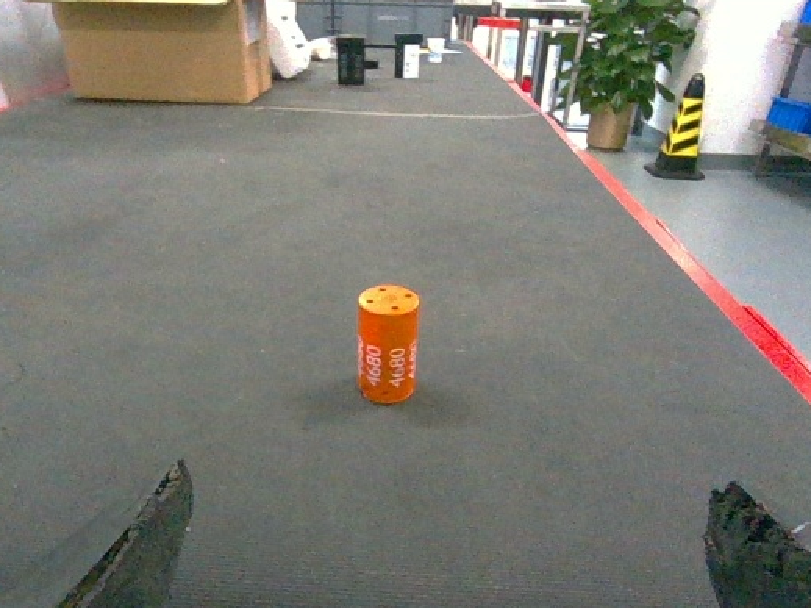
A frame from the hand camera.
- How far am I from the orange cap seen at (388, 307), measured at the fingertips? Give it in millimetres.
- 361 millimetres.
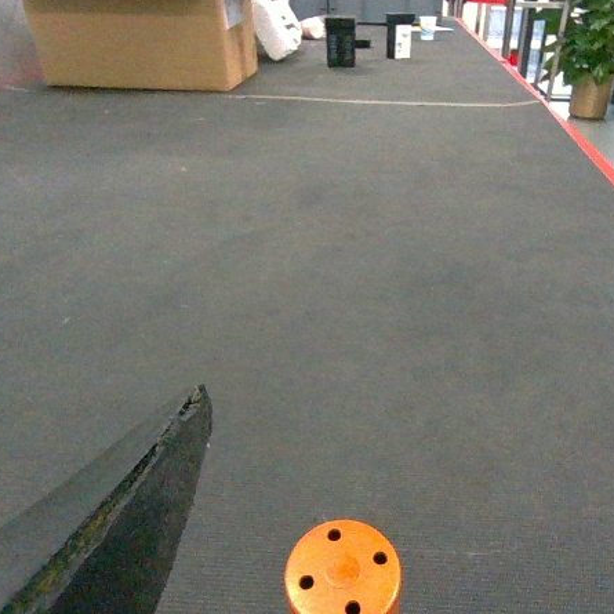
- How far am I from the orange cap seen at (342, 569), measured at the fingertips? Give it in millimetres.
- 148 millimetres.
